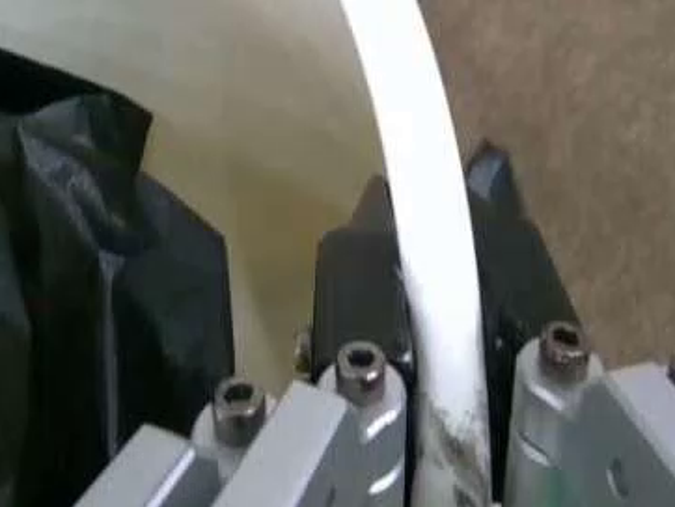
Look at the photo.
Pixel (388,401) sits 4 in from the camera.
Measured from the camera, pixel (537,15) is 15 in away.
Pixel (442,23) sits 15 in from the camera.
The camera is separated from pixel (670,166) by 13 in.
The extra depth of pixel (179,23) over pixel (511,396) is 3 in.
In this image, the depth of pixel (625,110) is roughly 13 in.
